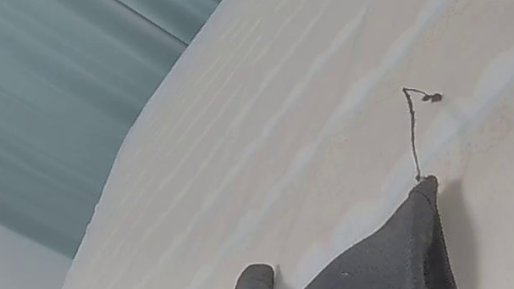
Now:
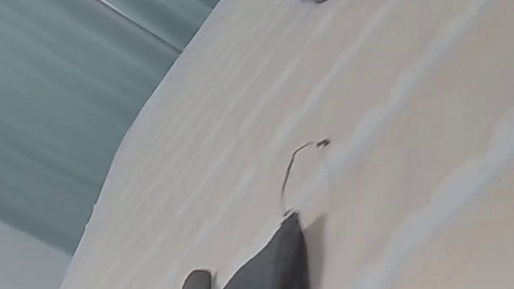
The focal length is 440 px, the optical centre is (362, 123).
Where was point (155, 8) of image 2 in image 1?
[161, 1]
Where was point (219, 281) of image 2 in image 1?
[291, 280]
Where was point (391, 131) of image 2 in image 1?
out of view
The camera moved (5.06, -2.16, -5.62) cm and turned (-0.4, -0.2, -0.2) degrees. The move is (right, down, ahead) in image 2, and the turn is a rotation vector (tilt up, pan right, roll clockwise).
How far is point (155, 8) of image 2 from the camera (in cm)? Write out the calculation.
Same point in image 1: (161, 1)
Lens distortion: too large to triangulate
Estimated depth ≈ 155.9 cm
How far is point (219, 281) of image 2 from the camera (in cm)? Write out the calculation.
Same point in image 1: (291, 280)
Lens distortion: too large to triangulate
Estimated depth ≈ 25.1 cm
